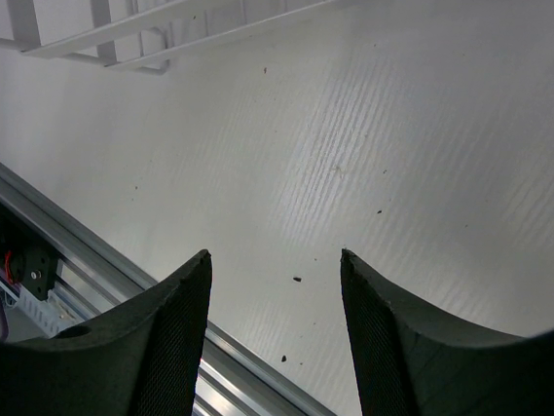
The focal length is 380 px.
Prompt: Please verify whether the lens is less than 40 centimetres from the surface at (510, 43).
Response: yes

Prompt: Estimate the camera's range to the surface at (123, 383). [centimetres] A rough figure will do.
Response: about 7 centimetres

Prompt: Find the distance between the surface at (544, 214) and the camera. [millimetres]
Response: about 197 millimetres

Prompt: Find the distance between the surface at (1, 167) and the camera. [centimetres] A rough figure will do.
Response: about 44 centimetres

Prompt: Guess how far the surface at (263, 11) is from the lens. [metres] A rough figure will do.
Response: about 0.25 metres

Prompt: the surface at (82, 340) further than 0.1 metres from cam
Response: no

